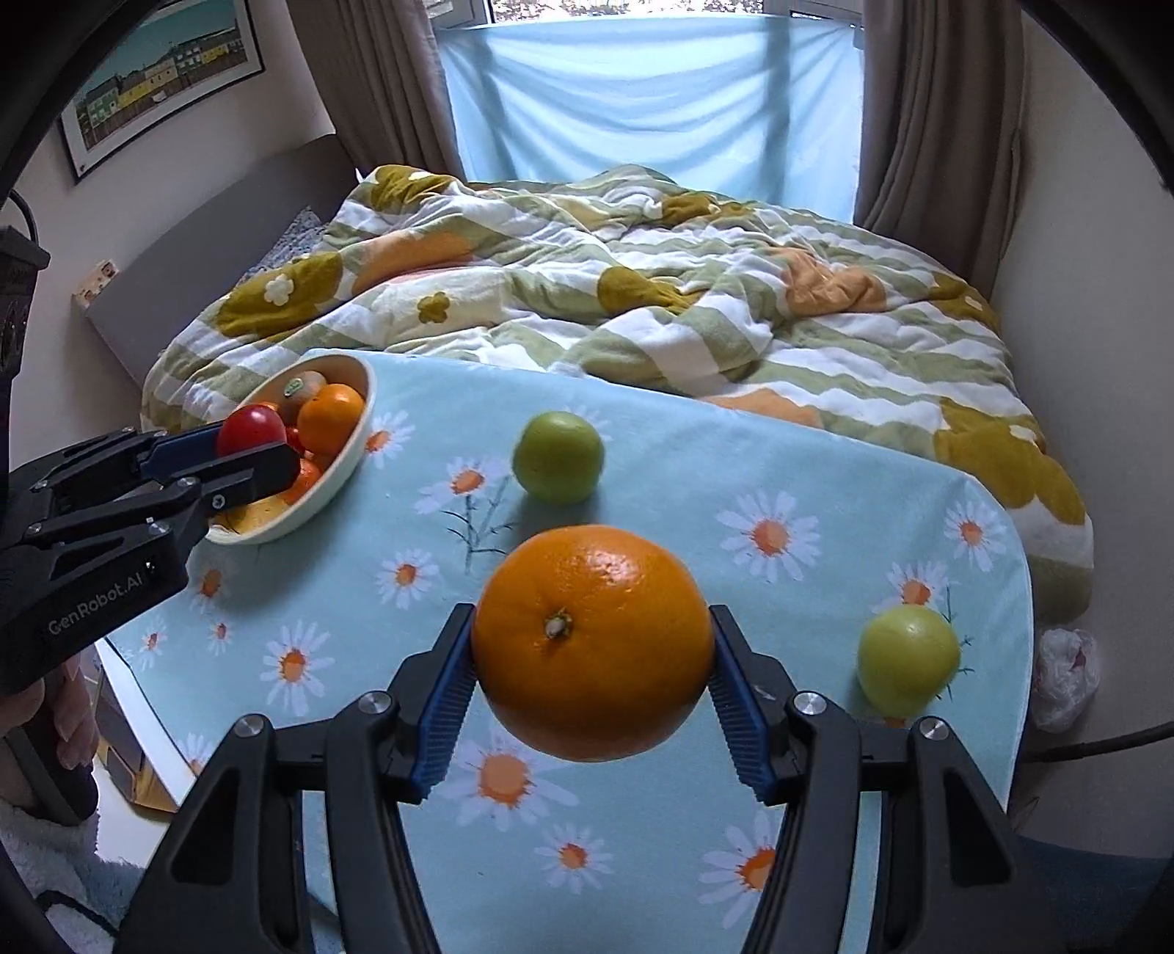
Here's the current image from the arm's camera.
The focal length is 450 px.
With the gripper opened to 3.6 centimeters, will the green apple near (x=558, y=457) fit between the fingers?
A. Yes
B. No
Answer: B
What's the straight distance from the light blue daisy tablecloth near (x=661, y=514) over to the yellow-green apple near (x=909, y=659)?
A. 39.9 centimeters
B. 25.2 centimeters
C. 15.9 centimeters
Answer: C
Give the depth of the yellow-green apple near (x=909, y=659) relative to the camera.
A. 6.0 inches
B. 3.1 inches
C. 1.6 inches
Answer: A
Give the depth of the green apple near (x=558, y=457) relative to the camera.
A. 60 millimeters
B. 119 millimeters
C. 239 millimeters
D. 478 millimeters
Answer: C
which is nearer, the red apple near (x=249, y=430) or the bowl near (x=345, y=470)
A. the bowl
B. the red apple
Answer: B
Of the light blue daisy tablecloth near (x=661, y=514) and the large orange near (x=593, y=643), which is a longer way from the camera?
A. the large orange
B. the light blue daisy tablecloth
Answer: B
